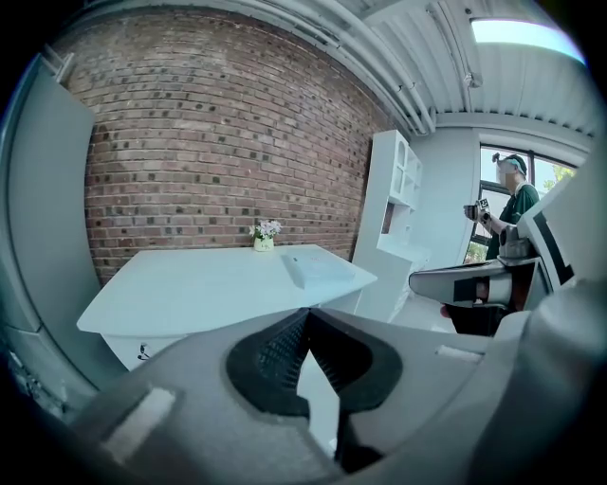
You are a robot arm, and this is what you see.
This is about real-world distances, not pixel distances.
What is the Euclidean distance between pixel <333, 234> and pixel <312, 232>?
About 250 mm
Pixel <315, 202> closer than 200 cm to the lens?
Yes
